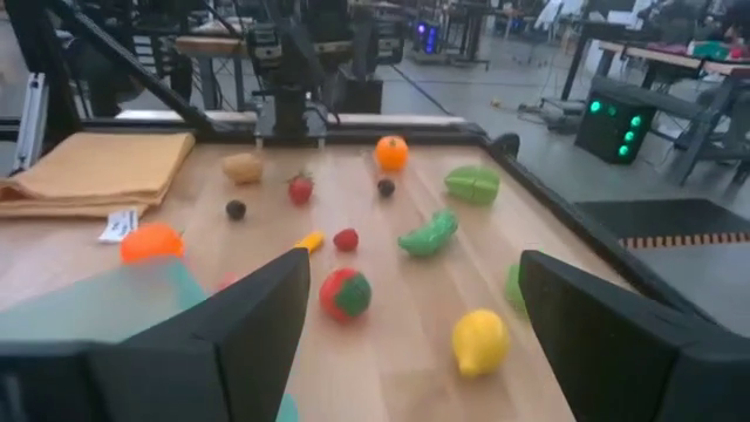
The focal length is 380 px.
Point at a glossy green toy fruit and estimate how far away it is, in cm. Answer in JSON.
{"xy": [472, 181], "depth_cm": 53.4}
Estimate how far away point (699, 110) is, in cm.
278.4
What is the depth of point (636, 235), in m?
2.146
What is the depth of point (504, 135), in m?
0.708
